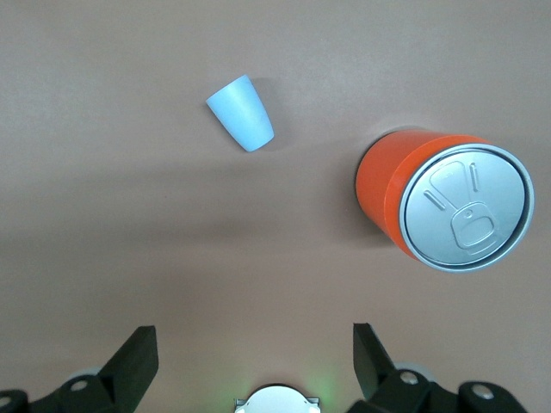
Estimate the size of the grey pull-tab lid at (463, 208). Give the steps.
Real size ≈ 16.3 cm
Endpoints: (404, 238), (529, 176)
Apparent size = √((529 − 404)² + (238 − 176)²) = 140 px
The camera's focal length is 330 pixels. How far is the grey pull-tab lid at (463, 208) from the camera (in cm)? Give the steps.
Depth = focal length × real size ÷ apparent size = 330 × 16.3 ÷ 140 = 38.4 cm
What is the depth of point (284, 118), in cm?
56.6
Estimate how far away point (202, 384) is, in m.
0.715
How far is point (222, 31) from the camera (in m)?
0.533
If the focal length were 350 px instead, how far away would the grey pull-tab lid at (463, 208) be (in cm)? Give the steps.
Depth = focal length × real size ÷ apparent size = 350 × 16.3 ÷ 140 = 40.8 cm
